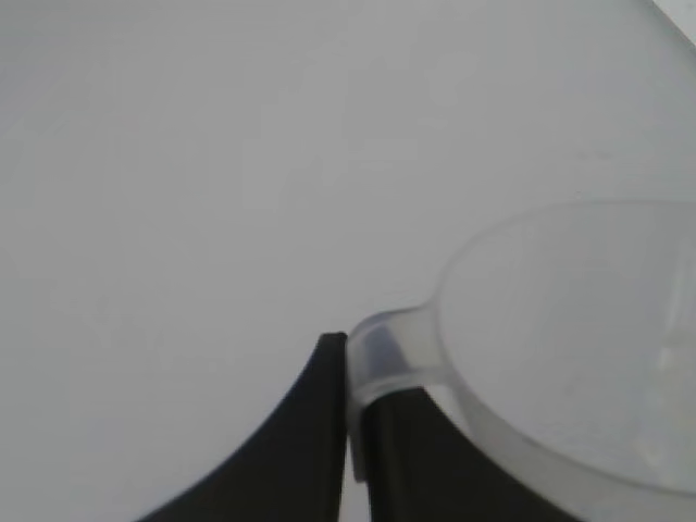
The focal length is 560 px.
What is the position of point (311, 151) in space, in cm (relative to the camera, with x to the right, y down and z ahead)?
(-3.6, -7.9, 46.8)

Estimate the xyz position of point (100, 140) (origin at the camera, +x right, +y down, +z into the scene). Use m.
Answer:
(-0.222, -0.092, 0.494)

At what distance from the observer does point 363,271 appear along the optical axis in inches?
17.29

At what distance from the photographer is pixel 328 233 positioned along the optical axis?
17.70 inches

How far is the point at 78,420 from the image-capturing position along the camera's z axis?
1.436 ft

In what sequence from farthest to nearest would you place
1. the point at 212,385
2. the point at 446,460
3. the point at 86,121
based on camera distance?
the point at 86,121 → the point at 212,385 → the point at 446,460

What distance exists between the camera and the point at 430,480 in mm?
68

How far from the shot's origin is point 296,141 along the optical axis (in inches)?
18.60

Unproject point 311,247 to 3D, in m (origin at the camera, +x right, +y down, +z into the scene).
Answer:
(-0.035, 0.001, 0.449)

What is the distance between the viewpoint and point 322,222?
45.3cm

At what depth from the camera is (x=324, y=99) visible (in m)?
0.479

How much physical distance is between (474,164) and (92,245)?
0.321 metres

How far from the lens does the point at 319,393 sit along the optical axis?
0.306 ft

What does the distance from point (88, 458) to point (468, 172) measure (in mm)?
366

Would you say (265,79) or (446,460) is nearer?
(446,460)

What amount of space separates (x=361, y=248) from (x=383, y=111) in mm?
119

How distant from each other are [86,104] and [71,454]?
0.295m

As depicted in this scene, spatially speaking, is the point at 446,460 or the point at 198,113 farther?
the point at 198,113

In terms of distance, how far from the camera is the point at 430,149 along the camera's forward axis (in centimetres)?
45.6

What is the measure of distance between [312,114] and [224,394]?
0.239m

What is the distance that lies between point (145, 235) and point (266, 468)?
432mm

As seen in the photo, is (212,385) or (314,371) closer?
(314,371)

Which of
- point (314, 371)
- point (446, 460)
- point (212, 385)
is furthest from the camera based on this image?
point (212, 385)
